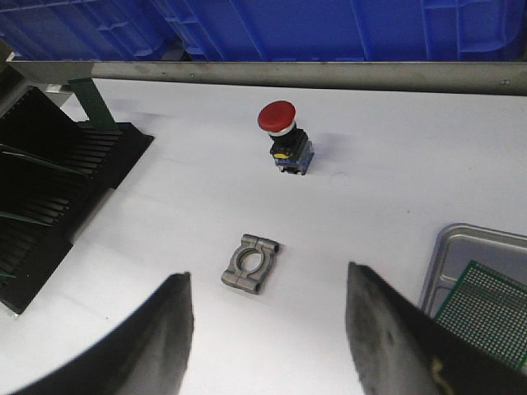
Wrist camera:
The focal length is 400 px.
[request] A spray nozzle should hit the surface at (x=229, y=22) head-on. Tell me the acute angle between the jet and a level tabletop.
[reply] 11°.
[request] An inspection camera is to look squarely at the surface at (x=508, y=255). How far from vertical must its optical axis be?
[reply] 1°.
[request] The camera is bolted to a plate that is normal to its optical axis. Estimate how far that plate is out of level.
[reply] 42°.
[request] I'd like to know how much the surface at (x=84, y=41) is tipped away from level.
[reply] 79°.
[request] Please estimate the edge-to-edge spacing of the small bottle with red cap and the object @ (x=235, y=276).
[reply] 7.8 centimetres.
